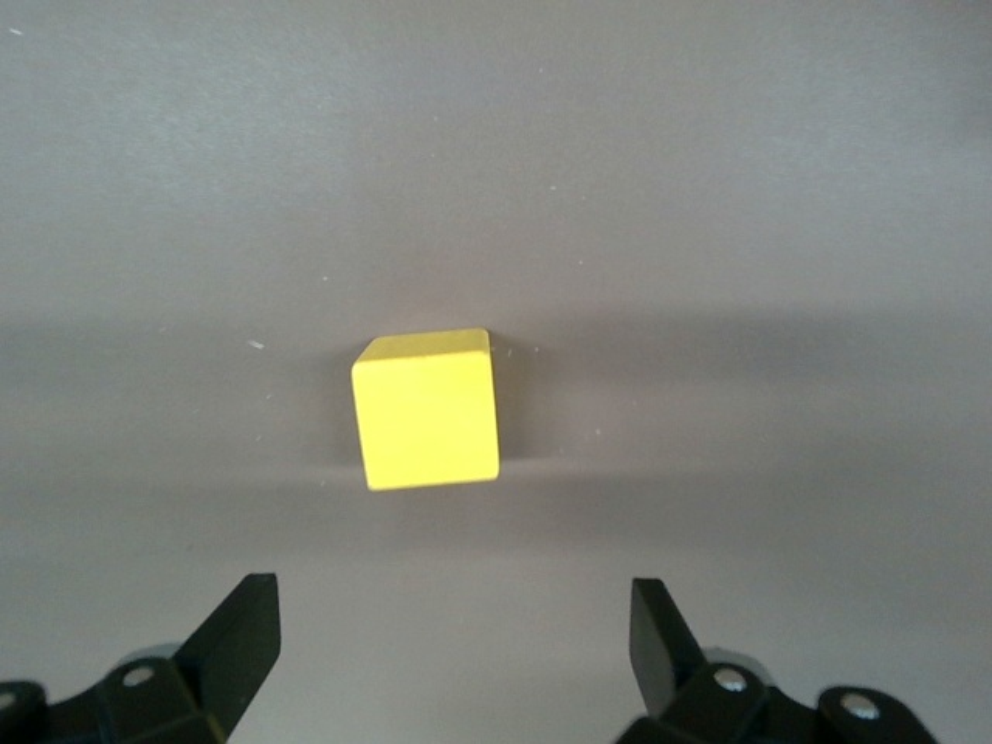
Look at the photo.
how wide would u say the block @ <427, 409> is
roughly 5.1cm
